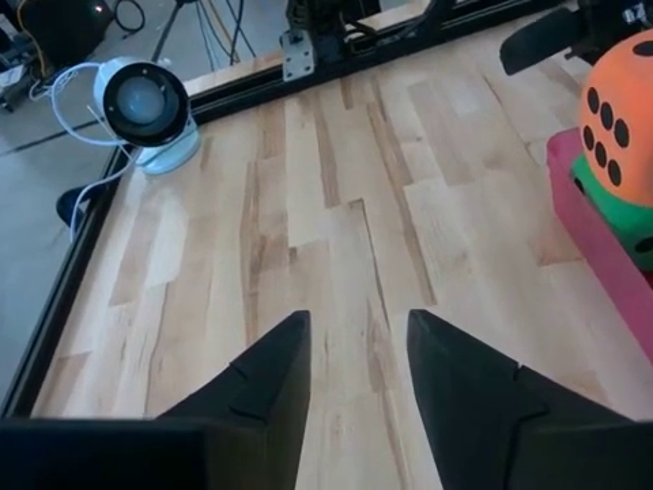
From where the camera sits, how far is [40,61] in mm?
3787

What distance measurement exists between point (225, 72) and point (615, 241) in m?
0.696

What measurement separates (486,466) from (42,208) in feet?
9.996

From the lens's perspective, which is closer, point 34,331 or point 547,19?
point 547,19

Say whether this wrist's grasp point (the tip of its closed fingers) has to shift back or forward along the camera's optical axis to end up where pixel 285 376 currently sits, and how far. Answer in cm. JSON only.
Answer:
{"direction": "back", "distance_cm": 3.9}

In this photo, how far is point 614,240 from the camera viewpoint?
0.284m

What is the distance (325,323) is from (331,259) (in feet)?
0.239

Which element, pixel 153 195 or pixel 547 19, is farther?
pixel 153 195

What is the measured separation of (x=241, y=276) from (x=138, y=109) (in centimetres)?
28.8

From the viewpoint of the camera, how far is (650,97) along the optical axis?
0.209 m

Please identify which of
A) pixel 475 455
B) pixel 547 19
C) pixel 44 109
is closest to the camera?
pixel 475 455

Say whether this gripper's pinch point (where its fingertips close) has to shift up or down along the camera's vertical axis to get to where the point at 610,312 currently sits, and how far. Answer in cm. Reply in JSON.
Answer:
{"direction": "down", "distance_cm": 3.0}

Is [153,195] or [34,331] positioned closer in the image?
[34,331]

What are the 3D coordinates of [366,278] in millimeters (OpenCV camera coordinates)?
(37, 31, 410)

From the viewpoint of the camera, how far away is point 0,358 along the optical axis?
6.040ft

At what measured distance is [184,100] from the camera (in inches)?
23.40

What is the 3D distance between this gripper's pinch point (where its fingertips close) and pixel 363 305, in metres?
0.285

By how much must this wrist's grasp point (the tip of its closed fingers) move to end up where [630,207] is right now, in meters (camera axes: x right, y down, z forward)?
(0.179, -0.043, 0.163)

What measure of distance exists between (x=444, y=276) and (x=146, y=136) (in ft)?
1.426

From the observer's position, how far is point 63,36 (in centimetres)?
377.8

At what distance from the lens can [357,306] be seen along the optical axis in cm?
39.3

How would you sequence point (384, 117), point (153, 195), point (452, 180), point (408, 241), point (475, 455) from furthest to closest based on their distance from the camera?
1. point (153, 195)
2. point (384, 117)
3. point (452, 180)
4. point (408, 241)
5. point (475, 455)

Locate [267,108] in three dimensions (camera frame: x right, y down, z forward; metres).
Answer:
(-0.092, -0.211, 0.680)

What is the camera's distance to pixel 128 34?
409.2 centimetres

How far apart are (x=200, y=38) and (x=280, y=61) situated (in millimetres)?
3178

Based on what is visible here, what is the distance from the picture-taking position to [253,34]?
277.5cm

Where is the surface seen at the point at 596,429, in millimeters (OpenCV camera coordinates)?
(28, 19, 45)
